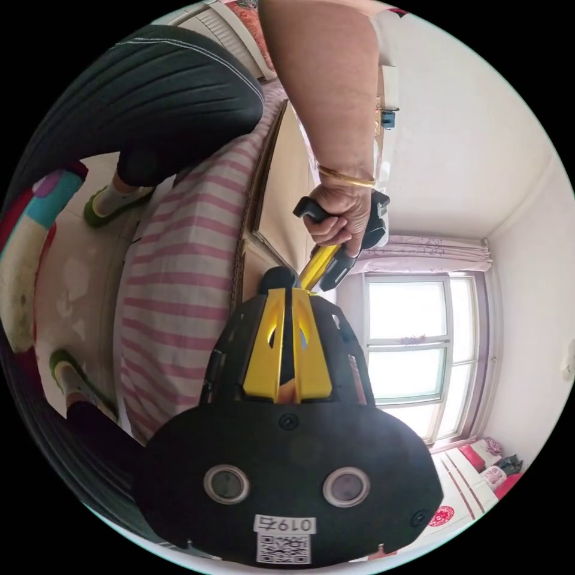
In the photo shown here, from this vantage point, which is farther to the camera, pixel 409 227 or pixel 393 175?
pixel 409 227

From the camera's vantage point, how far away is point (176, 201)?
9.11 inches

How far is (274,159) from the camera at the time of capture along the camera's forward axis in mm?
244

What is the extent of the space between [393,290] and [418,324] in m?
0.721

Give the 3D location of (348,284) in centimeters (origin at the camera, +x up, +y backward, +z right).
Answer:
(13.2, -245.5, 92.5)

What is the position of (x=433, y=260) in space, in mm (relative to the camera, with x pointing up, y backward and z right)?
(495, -1998, 2265)

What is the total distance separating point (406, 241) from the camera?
2.171 meters

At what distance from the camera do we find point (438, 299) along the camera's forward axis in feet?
7.151

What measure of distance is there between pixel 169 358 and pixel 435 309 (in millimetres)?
3315

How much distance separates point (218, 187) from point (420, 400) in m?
3.489

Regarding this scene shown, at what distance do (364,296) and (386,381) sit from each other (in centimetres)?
146.4

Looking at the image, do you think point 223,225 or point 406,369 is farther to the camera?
point 406,369

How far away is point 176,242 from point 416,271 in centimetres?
289.0

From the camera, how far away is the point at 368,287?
2.587m

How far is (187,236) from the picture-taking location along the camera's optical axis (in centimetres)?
19.4

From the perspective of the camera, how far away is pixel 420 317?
2.236 m

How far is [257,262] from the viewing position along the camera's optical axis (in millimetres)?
232

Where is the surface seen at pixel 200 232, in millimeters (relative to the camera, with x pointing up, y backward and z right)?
(80, -199, -116)

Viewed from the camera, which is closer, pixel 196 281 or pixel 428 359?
pixel 196 281

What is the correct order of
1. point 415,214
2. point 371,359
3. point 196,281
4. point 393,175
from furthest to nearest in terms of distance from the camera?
1. point 371,359
2. point 415,214
3. point 393,175
4. point 196,281

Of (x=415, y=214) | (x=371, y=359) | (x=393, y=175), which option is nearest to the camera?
(x=393, y=175)

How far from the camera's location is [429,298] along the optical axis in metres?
2.242

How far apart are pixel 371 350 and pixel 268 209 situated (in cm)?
278.5
